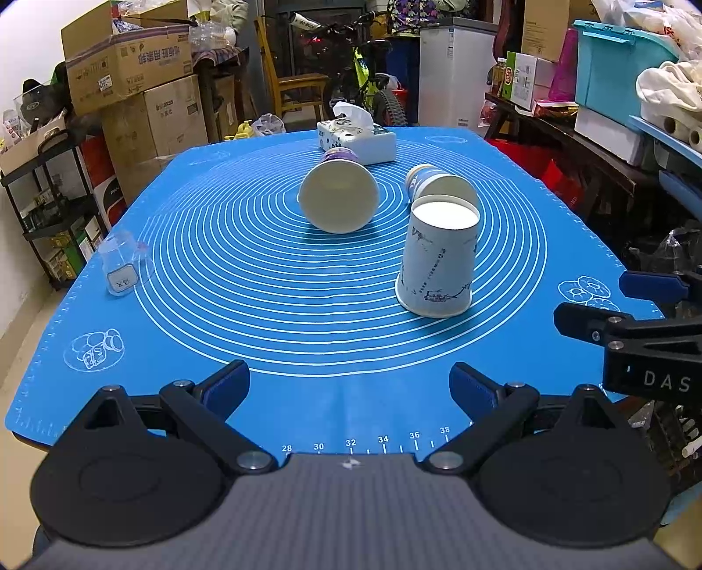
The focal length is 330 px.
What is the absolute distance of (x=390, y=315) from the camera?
0.846 feet

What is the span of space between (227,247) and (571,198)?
36.83 inches

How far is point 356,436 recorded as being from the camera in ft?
0.60

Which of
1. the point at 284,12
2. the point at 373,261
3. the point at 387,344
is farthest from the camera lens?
the point at 284,12

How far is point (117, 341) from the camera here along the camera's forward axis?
9.29 inches

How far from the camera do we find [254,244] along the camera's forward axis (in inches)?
13.33

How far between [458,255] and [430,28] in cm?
186.2

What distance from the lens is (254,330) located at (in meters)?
0.25

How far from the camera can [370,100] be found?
42.62 inches

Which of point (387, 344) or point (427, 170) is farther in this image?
point (427, 170)

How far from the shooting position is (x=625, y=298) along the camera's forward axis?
0.26m

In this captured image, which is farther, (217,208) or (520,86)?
(520,86)

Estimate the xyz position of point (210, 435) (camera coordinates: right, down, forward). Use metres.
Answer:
(-0.034, 0.035, 0.068)

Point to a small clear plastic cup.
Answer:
[121,268]

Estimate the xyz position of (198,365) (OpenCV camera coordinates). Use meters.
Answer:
(-0.115, 0.057, 0.223)

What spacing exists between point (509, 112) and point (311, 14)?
2369 millimetres

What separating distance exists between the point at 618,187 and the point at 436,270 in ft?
2.77

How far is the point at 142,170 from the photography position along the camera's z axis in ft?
3.08
